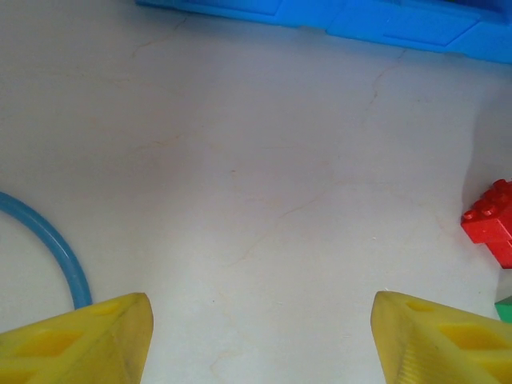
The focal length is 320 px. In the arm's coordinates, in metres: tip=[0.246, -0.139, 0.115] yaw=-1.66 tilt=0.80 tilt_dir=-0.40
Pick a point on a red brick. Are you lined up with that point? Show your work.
Red brick: pixel (490, 220)
Going straight down, the gripper lands at: (210, 299)
Gap right in the picture: about 0.202 m
Gap up in the picture: about 0.052 m
Picture right, in the arm's axes = (cos(yaw), sin(yaw)) = (cos(-1.66), sin(-1.66)) = (-0.089, -0.996)
Picture up, in the arm's axes = (-sin(yaw), cos(yaw)) = (0.996, -0.089)
Move = gap right * picture right + gap up * picture up = 0.202 * (-0.089, -0.996) + 0.052 * (0.996, -0.089) = (0.034, -0.206) m
Goal = tip + move = (0.246, -0.139) + (0.034, -0.206) = (0.280, -0.345) m
Distance to move = sqrt(0.034^2 + (-0.206)^2) = 0.209 m
Lined up (within 0.02 m)? 0.209 >= 0.02, so no
